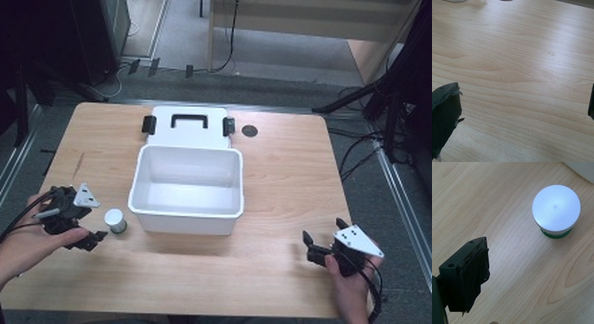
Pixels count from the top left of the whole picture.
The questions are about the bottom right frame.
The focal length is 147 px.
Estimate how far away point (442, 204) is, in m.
0.204
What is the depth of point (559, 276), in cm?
16.7
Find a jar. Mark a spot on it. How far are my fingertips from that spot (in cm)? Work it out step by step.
Where the fingertips would meet: pixel (544, 252), depth ~ 11.4 cm
Jar: pixel (557, 210), depth ~ 12.1 cm
Forward = object depth - fingertip depth = 12.1 - 11.4 = 0.7 cm
Right of the fingertips ~ 1.1 cm
Down from the fingertips ~ -3.4 cm
Straight-line distance = sqrt(forward**2 + right**2 + down**2) = sqrt(0.7**2 + 1.1**2 + (-3.4)**2) = 3.6 cm
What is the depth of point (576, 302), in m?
0.161
